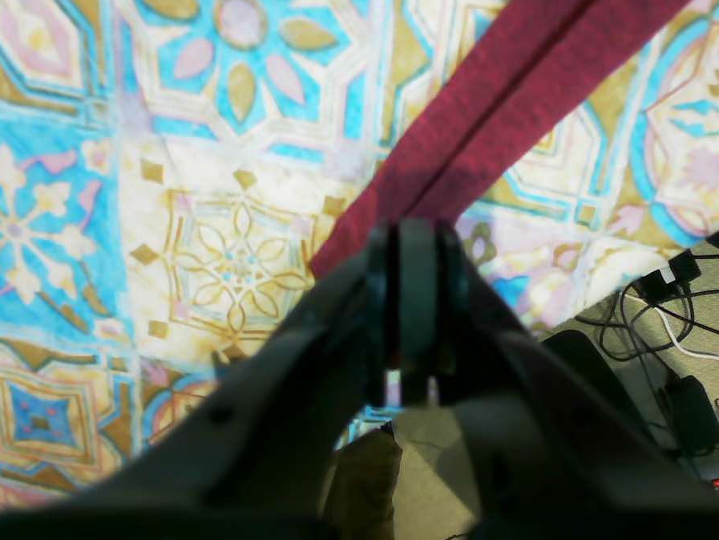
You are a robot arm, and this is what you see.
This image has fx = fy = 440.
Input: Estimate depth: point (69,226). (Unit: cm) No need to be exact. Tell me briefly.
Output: The camera sees point (69,226) at a depth of 18 centimetres.
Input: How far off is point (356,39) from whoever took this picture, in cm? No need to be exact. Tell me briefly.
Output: The distance from the camera to point (356,39) is 14 centimetres.
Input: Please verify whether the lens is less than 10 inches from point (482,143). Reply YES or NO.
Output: YES
